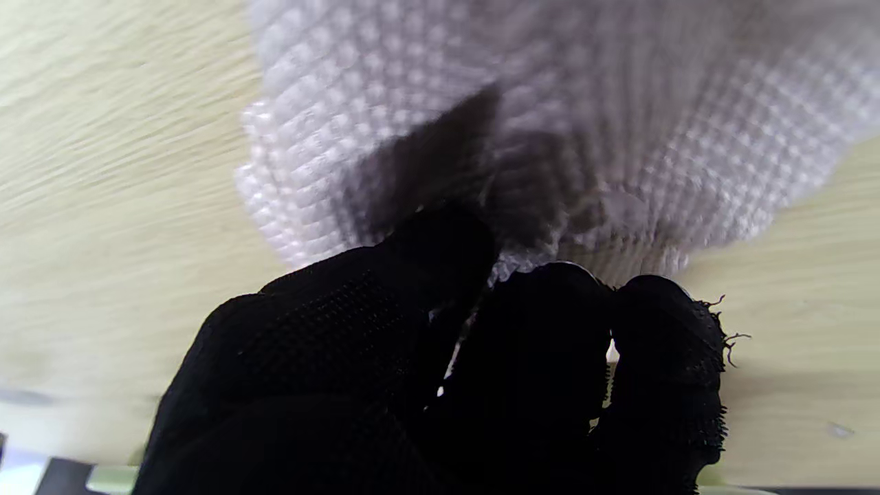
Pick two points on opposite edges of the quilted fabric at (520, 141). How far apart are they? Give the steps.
True span ≈ 13.9 cm
Endpoints: (252, 141), (852, 141)
Span in the image = 852 - 252 = 600 px
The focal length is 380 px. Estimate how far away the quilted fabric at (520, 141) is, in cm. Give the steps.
Depth = focal length × true span / span in the image = 380 × 13.9 / 600 = 8.8 cm
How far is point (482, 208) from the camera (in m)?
0.105
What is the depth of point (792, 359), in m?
0.166
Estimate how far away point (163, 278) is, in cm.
15.2
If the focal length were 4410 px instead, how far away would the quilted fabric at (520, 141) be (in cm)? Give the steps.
Depth = focal length × true span / span in the image = 4410 × 13.9 / 600 = 102.2 cm
